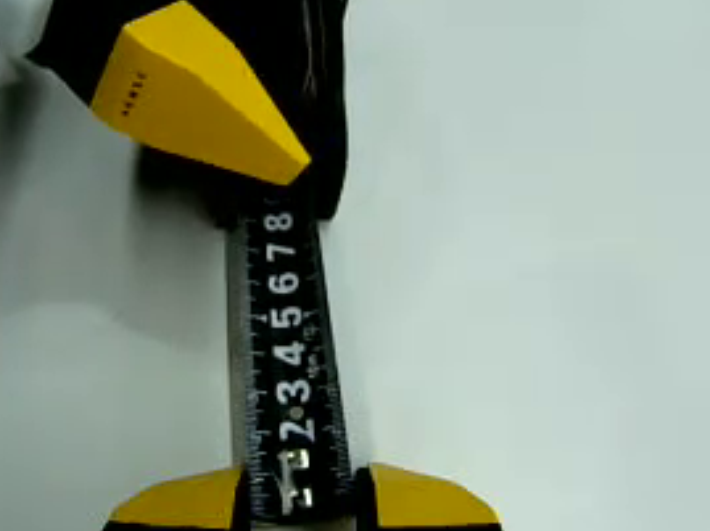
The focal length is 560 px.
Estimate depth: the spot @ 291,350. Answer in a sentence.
It's roughly 127 mm from the lens.

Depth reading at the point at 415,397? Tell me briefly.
Looks like 147 mm.

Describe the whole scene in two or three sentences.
A black measuring strip with white numbers runs from between two yellow gripper fingertips at the bottom up to a black object with a yellow angular piece at the top. The background is a plain, pale surface with soft shadows on the left.

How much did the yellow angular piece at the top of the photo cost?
The photo can't tell us what it cost.

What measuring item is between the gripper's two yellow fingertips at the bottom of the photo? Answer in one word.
Ruler

